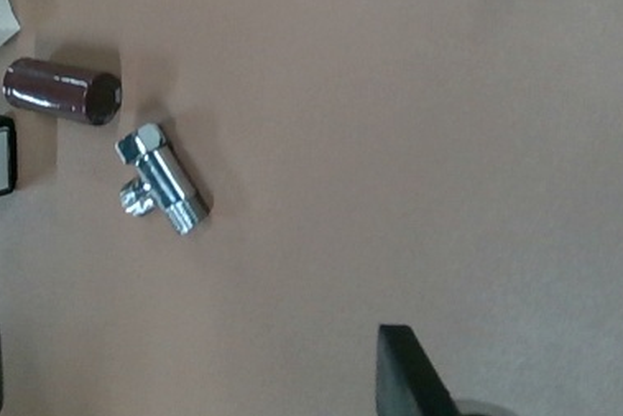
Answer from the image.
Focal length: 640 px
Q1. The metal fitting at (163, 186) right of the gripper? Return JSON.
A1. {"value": false}

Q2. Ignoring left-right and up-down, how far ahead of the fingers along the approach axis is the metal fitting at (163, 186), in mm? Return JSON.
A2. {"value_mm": 164}

